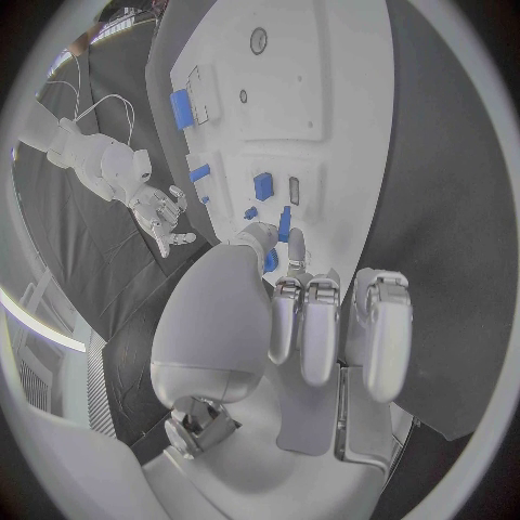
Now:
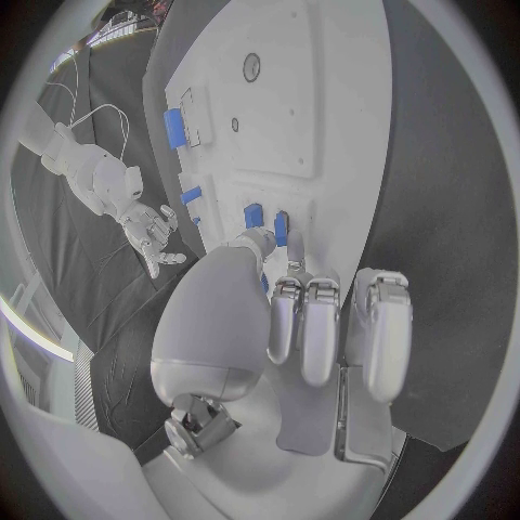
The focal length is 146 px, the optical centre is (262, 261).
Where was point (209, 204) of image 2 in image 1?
[218, 180]
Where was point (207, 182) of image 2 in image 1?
[215, 159]
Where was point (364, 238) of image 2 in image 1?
[375, 201]
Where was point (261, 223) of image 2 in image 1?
[271, 193]
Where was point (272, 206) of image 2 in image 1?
[282, 173]
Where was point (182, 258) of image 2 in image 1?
[192, 237]
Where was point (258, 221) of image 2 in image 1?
[267, 190]
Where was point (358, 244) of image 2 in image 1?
[369, 207]
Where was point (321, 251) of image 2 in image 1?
[332, 217]
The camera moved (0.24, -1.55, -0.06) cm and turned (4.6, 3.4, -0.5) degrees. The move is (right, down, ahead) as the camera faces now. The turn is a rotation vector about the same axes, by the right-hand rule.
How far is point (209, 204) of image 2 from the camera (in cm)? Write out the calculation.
In image 1: (218, 180)
Lens distortion: too large to triangulate
Depth by eye ~ 24.1 cm
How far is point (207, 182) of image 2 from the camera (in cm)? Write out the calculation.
In image 1: (215, 159)
Lens distortion: too large to triangulate
Depth by eye ~ 22.4 cm
